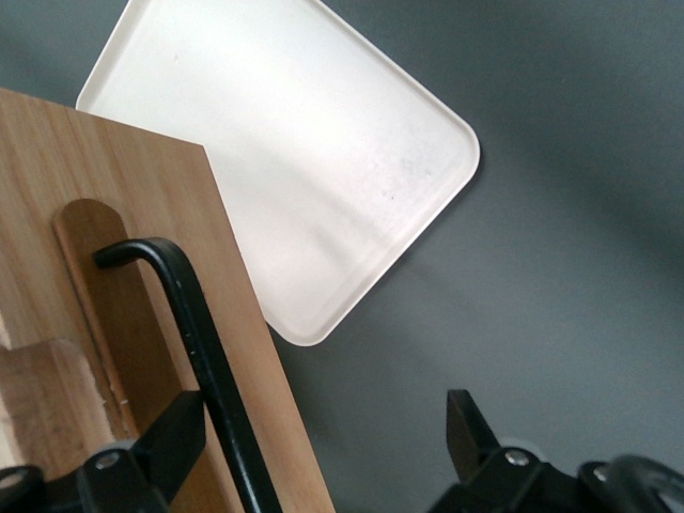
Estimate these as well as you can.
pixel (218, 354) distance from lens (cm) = 14.6
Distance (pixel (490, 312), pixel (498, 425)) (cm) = 11.1
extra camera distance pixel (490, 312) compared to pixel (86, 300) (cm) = 23.1
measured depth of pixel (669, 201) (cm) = 32.5
